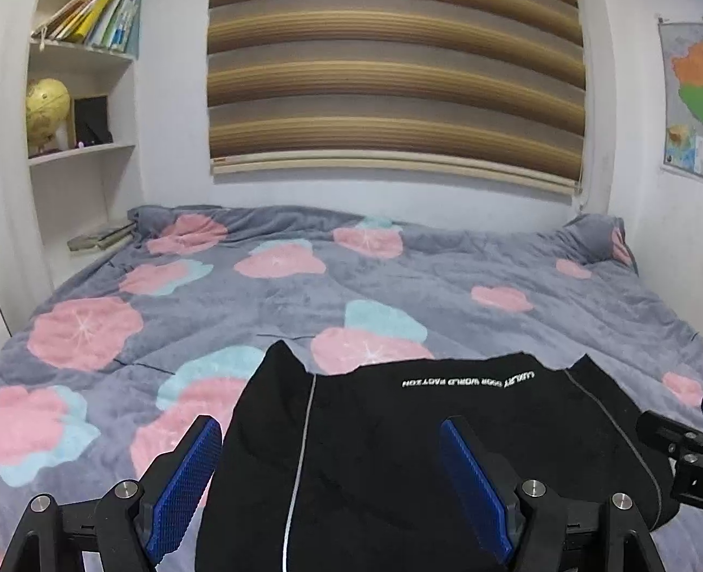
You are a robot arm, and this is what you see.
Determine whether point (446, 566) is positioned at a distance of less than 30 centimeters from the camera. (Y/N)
Y
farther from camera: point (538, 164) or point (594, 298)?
point (538, 164)
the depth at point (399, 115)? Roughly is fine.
102 centimeters
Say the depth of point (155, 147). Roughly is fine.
104 centimeters
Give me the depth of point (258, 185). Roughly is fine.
113 centimeters
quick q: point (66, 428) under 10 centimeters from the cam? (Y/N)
N
